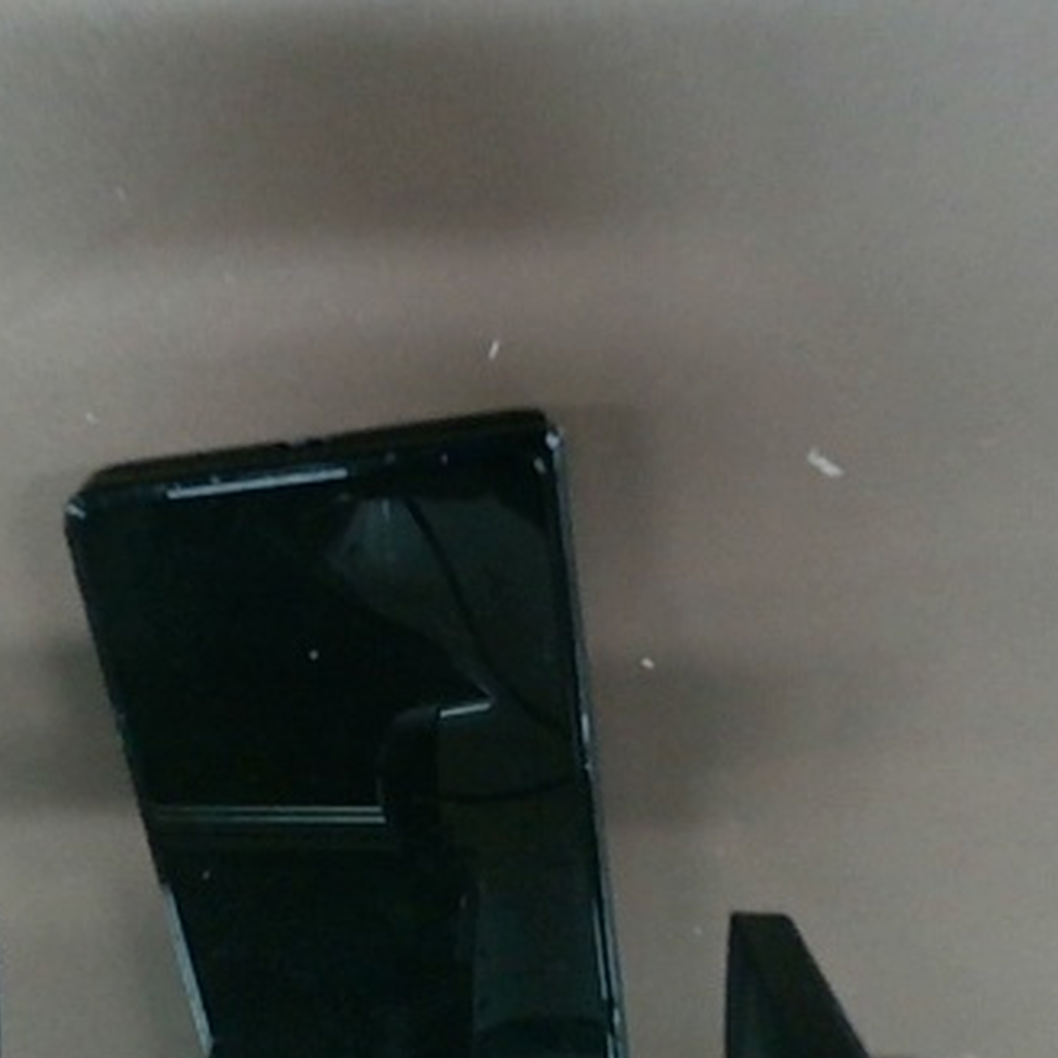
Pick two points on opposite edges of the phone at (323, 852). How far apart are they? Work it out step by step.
Physical span ≈ 7.0 cm
Endpoints: (159, 870), (600, 822)
Apparent span = sqrt((600 - 159)^2 + (870 - 822)^2) = 444 px
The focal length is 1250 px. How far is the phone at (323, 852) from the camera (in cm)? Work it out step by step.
Distance = focal length * physical span / apparent span = 1250 * 7.0 / 444 = 19.7 cm
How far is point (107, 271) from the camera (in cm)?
17.4
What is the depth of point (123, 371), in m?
0.179
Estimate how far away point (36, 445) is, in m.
0.183
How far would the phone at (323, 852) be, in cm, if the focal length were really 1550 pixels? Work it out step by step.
Distance = focal length * physical span / apparent span = 1550 * 7.0 / 444 = 24.4 cm
